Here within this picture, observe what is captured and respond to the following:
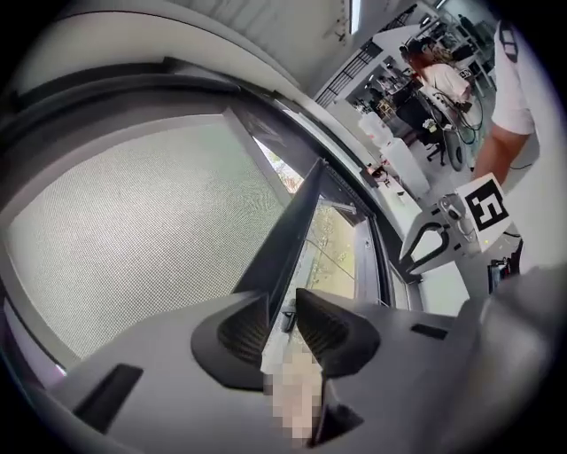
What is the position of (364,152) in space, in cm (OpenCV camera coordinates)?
(167.9, -147.9, 228.5)

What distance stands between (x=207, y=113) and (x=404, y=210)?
1.779m

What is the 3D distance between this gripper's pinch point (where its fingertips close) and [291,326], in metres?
0.409

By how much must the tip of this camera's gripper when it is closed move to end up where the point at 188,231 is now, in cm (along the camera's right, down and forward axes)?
(-23.0, -3.8, 17.0)

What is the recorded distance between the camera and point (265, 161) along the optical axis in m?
0.531

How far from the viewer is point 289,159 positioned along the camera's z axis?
0.523 meters

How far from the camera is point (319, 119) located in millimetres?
2272

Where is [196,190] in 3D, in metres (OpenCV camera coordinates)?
(-0.229, -0.094, 0.316)

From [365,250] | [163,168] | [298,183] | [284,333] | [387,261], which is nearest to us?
[163,168]

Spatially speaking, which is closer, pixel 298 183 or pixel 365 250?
pixel 365 250

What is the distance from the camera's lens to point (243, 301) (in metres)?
0.075

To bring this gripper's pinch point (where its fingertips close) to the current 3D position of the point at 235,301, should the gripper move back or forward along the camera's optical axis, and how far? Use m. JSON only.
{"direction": "back", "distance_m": 0.037}

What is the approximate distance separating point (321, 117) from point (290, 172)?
269.7cm

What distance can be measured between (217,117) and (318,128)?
176.5cm

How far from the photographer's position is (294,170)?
55.3cm

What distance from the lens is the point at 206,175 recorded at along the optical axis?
0.351 metres

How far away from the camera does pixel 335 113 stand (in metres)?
2.054

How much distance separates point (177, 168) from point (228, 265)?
0.963 ft

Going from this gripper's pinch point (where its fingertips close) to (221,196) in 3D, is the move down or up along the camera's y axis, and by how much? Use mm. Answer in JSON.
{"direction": "up", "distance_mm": 140}

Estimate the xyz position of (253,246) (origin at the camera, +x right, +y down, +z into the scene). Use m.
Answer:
(-0.092, 0.067, 0.427)

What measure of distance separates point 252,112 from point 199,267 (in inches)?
22.45

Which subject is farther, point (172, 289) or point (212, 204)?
point (212, 204)

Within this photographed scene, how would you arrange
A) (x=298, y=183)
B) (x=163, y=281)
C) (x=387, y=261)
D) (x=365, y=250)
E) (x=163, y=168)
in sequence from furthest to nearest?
(x=298, y=183)
(x=365, y=250)
(x=387, y=261)
(x=163, y=168)
(x=163, y=281)

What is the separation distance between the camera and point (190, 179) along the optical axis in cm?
30.9

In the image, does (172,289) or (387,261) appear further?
(387,261)

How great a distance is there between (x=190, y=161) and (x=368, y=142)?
3047 millimetres

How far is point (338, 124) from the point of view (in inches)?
86.15
